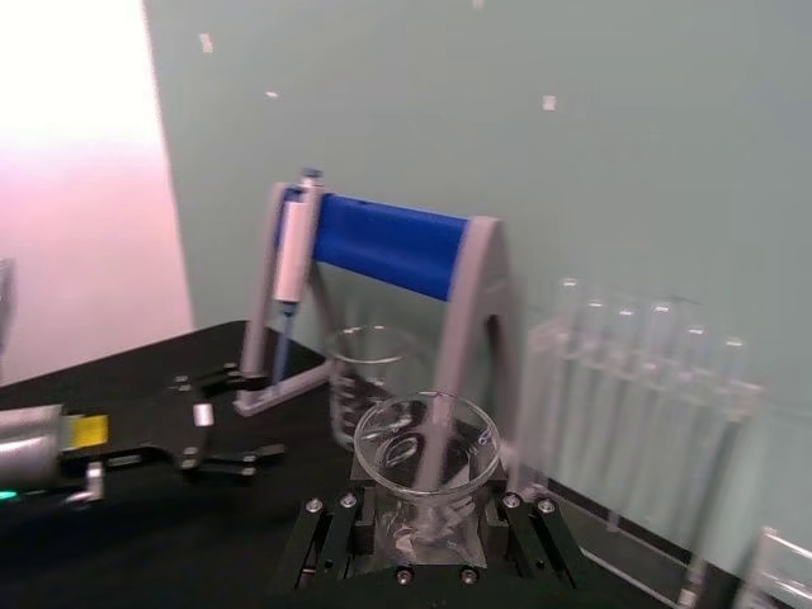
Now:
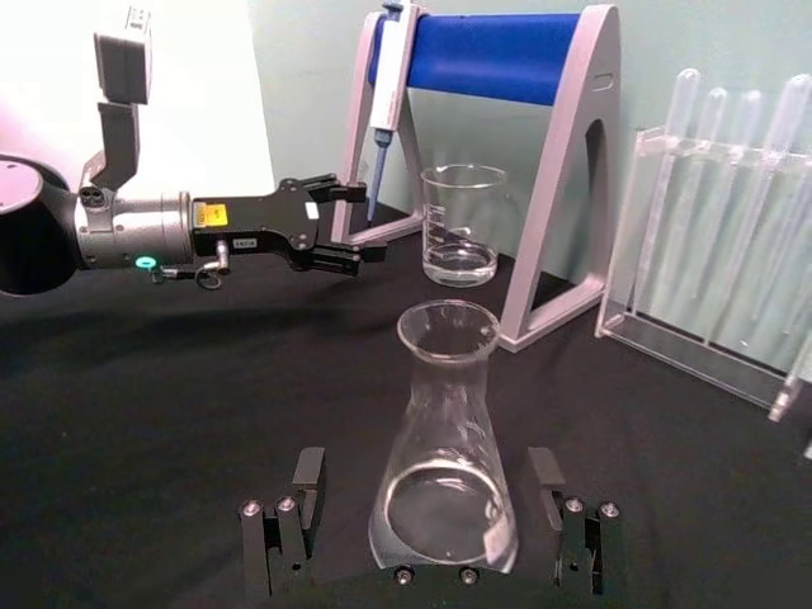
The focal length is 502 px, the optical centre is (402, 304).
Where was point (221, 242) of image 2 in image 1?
[94, 465]
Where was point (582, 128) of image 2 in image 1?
[479, 323]
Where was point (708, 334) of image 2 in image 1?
[615, 508]
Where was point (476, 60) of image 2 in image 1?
[377, 247]
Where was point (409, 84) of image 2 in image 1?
[315, 257]
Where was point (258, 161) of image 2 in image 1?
[172, 289]
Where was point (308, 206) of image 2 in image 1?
[200, 409]
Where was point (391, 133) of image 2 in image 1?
[296, 303]
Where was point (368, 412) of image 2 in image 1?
out of view
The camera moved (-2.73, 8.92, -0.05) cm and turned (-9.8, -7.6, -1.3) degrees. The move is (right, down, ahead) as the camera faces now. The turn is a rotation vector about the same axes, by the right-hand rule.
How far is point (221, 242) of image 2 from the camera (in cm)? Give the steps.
Match in image 1: (94, 465)
Lens distortion: small
With the camera's turn undone = (94, 465) rotated by (9.8, 7.6, 1.3) degrees = (186, 361)
Shift in y = 361 - 242 = 119 px
Pixels from centre = 361 - 304 = 57 px
Depth = (focal length * move down - pixels from centre * move ahead) / shift = (502 * 8.92 - 57 * (-0.05)) / 119 = (4477.84 - (-2.85)) / 119 = 4480.69 / 119 = 37.7 cm
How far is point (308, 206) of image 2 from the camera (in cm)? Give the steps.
Match in image 1: (200, 409)
Lens distortion: small
With the camera's turn undone = (200, 409) rotated by (9.8, 7.6, 1.3) degrees = (276, 315)
Shift in y = 315 - 206 = 109 px
Pixels from centre = 315 - 304 = 11 px
Depth = (focal length * move down - pixels from centre * move ahead) / shift = (502 * 8.92 - 11 * (-0.05)) / 109 = (4477.84 - (-0.55)) / 109 = 4478.39 / 109 = 41.1 cm
